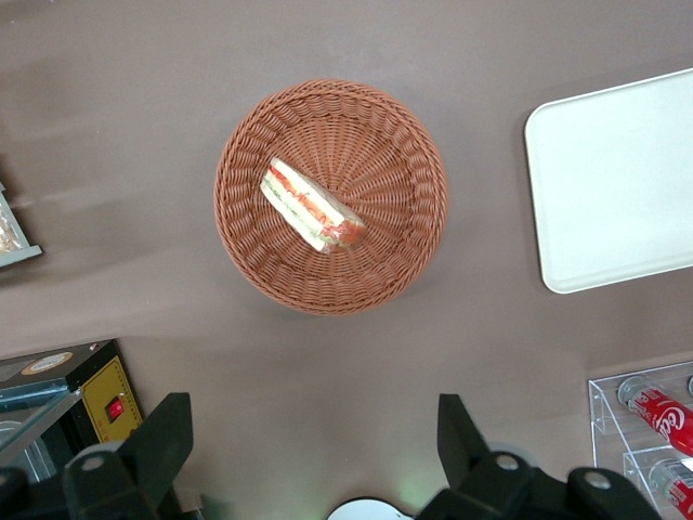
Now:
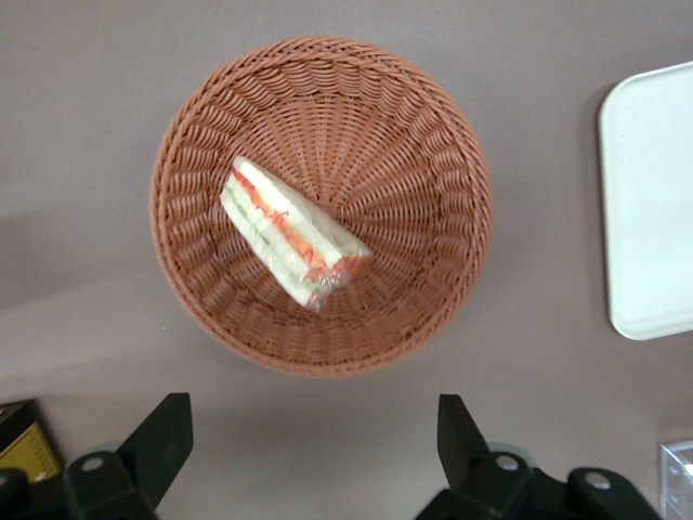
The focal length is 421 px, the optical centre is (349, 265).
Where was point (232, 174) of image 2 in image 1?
[268, 171]
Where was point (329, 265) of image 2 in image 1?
[336, 224]
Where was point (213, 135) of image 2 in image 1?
[257, 144]
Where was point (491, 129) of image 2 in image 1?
[449, 140]
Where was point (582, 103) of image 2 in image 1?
[512, 122]
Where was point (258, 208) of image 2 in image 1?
[288, 191]
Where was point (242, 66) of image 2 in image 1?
[279, 98]
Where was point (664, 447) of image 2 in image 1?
[591, 382]
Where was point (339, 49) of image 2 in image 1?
[343, 87]
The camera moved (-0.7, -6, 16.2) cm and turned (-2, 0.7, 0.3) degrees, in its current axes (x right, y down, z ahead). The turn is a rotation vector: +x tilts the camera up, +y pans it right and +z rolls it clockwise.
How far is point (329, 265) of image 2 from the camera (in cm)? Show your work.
In image 1: (336, 224)
Lens distortion: small
Corrected for the turn = (336, 224) rotated by (2, -0.7, -0.3) degrees = (331, 209)
Disparity in y = 209 − 265 = -56 px
Pixels from centre = 209 − 265 = -56 px
Depth = (focal length × move down − pixels from centre × move ahead) / disparity = (421 × (-6) − (-56) × 16.2) / (-56) = (-2526 − (-907.2)) / (-56) = -1618.8 / (-56) = 28.9 cm
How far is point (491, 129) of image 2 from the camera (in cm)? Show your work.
In image 1: (449, 140)
Lens distortion: small
Corrected for the turn = (449, 140) rotated by (2, -0.7, -0.3) degrees = (444, 124)
Disparity in x = 444 − 491 = -47 px
Pixels from centre = 444 − 349 = 95 px
Depth = (focal length × move right − pixels from centre × move ahead) / disparity = (421 × (-0.7) − 95 × 16.2) / (-47) = (-294.7 − 1539) / (-47) = -1833.7 / (-47) = 39.0 cm
